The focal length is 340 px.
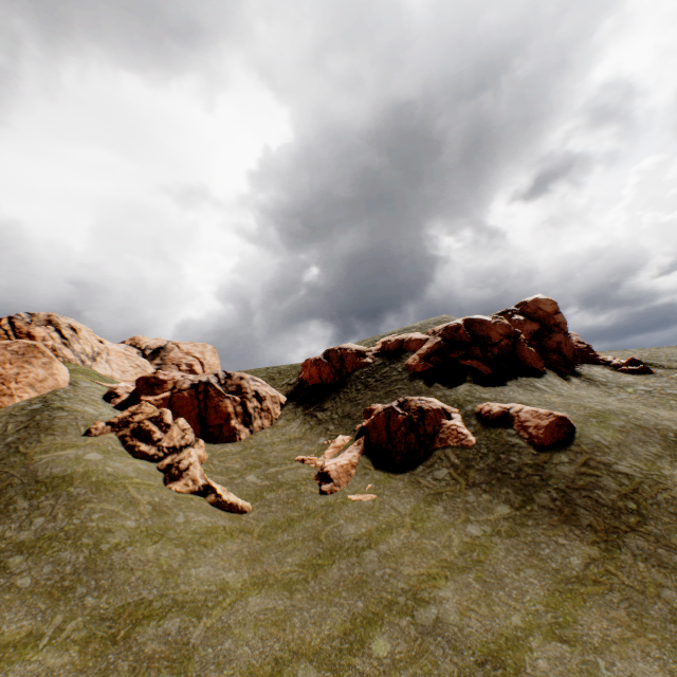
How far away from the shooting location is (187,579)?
12242 mm

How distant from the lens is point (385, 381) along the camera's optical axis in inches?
1164

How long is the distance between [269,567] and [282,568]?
0.56 metres

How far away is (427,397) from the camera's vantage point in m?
25.0

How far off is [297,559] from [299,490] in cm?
524

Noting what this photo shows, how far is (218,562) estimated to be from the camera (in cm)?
1328

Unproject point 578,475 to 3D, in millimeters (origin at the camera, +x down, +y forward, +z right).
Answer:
(6481, 16016, 11336)

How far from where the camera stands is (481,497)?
16.6 meters

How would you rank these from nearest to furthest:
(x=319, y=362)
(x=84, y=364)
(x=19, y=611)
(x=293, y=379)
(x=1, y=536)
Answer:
(x=19, y=611)
(x=1, y=536)
(x=319, y=362)
(x=293, y=379)
(x=84, y=364)

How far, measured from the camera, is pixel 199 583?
39.8 ft

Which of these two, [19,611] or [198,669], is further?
[19,611]

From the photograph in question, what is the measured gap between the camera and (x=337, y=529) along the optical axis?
614 inches

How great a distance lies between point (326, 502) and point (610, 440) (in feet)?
50.3

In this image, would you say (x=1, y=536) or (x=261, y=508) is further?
(x=261, y=508)

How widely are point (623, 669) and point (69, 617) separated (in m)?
15.9

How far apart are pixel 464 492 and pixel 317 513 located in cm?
747

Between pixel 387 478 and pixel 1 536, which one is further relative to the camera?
pixel 387 478

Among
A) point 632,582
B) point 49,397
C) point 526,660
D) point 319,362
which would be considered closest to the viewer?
point 526,660

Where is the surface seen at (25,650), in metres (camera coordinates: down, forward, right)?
(8.55, 9.29, -8.58)

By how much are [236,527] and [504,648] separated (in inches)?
438

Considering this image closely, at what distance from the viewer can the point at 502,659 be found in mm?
9438

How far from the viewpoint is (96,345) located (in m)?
50.2

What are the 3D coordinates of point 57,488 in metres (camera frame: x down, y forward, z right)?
(6.52, 14.75, -12.24)
